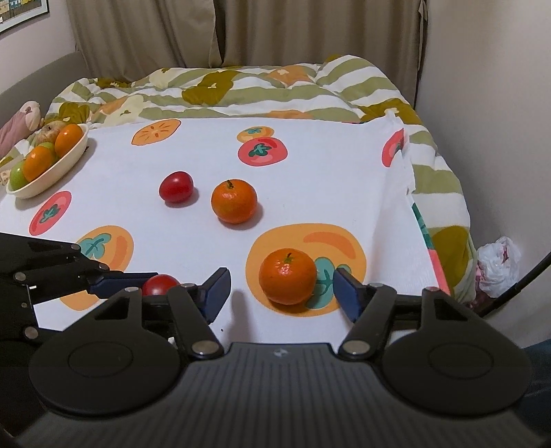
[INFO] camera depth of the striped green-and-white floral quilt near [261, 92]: 795 millimeters
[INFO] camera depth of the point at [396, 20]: 918 millimeters
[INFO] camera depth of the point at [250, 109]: 772 millimeters
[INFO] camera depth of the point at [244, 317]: 159 millimeters
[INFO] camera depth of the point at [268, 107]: 763 millimeters
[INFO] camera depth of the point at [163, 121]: 385 millimeters
